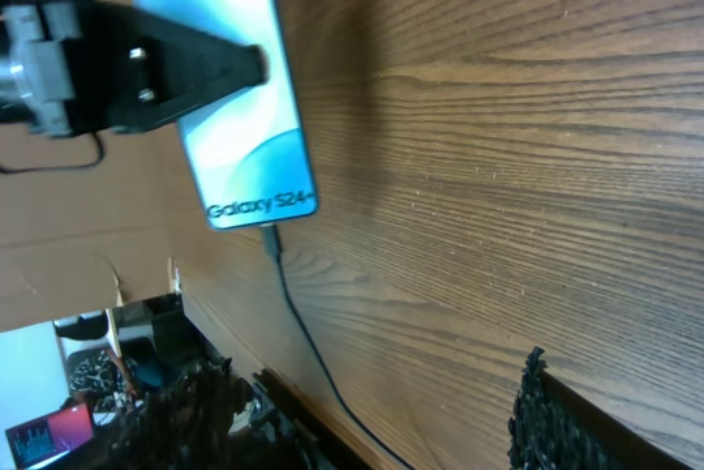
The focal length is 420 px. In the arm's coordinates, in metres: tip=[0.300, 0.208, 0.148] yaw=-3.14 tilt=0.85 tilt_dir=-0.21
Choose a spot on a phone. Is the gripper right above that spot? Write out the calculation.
Phone: pixel (241, 135)
Where the gripper would land: (635, 249)
Offset right in the picture ≈ -0.188 m
Offset up in the picture ≈ 0.048 m
Picture right, in the arm's axes = (cos(yaw), sin(yaw)) = (cos(-3.14), sin(-3.14)) = (-1.000, -0.002)
Picture up, in the arm's axes = (-sin(yaw), cos(yaw)) = (0.002, -1.000)
Move = offset right × picture right + offset up × picture up = -0.188 × (-1.000, -0.002) + 0.048 × (0.002, -1.000) = (0.188, -0.048) m
Target = tip + move = (0.300, 0.208) + (0.188, -0.048) = (0.488, 0.160) m
Length of the move = √(0.188² + (-0.048)²) = 0.194 m
Lined up (within 0.02 m)? 0.194 ≥ 0.02, so no
